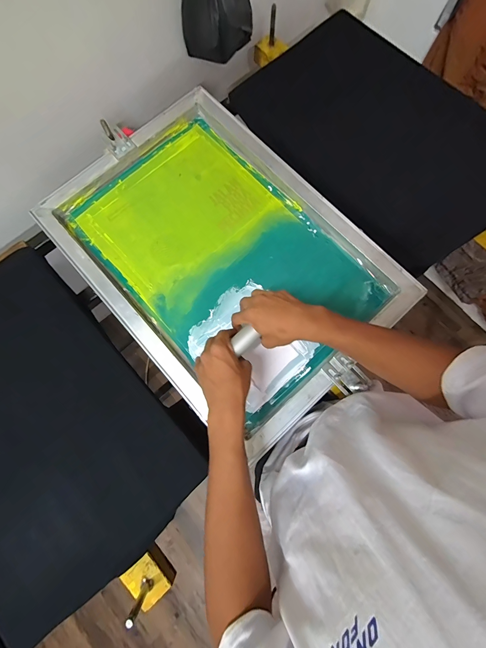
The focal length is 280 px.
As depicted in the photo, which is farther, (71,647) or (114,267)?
(71,647)

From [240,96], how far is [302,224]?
0.347 meters

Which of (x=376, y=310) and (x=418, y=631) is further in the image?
(x=376, y=310)

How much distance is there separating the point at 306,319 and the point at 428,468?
198mm

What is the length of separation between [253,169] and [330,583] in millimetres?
669

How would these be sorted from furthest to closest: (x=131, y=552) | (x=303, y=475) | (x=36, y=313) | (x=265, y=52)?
(x=265, y=52) > (x=36, y=313) > (x=131, y=552) > (x=303, y=475)

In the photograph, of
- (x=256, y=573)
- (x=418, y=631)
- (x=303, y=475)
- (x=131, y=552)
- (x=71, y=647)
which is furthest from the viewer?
(x=71, y=647)

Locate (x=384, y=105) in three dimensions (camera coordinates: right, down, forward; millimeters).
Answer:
(350, -538, 682)

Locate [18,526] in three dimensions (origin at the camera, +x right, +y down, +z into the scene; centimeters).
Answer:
(-38.6, 34.9, 47.6)

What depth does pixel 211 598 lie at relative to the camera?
0.279 m

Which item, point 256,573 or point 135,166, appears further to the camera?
point 135,166

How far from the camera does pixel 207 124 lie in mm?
636

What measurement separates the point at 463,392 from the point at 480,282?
1177 mm

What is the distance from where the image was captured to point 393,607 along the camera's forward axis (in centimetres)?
16.9

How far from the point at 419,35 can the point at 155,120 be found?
86.7cm

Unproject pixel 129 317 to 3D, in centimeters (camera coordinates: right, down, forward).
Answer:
(-21.4, -1.2, 52.2)

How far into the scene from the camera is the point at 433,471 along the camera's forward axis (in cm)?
22.4

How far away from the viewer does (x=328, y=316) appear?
14.30 inches

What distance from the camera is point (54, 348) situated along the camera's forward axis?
0.576 metres

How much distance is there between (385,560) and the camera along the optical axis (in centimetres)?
19.1

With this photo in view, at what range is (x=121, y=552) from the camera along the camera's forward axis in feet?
1.555

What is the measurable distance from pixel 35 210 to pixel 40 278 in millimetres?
139

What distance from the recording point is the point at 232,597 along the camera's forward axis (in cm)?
26.9
